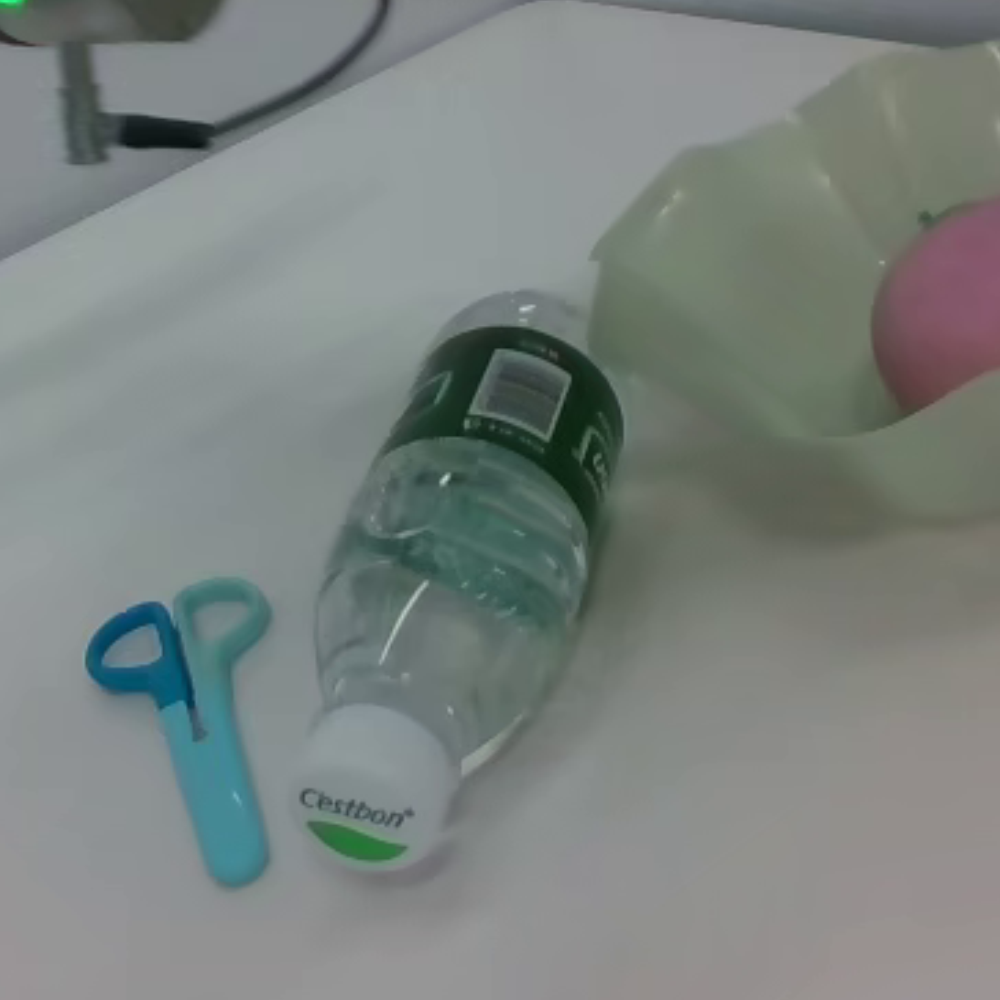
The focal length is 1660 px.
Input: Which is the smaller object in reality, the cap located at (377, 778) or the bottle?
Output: the cap
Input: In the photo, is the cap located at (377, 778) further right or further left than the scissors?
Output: right
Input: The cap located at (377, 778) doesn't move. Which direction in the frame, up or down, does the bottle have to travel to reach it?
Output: down
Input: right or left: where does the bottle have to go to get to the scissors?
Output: left
